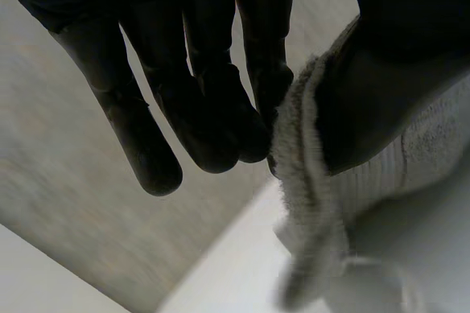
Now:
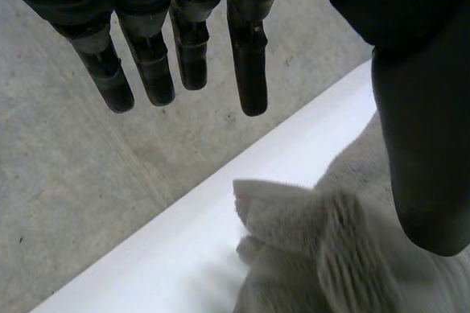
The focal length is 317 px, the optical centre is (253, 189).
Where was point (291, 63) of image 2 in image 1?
out of view
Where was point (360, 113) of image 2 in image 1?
out of view
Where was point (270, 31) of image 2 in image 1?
out of view
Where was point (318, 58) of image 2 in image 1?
out of view
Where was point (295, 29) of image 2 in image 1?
out of view
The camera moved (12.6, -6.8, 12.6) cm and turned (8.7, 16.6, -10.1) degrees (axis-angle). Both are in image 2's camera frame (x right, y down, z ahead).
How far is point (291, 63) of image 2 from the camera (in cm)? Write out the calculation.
In image 1: out of view, so can't triangulate
Depth: about 73.3 cm
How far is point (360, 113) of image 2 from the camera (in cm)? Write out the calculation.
In image 1: out of view, so can't triangulate
Depth: about 55.0 cm
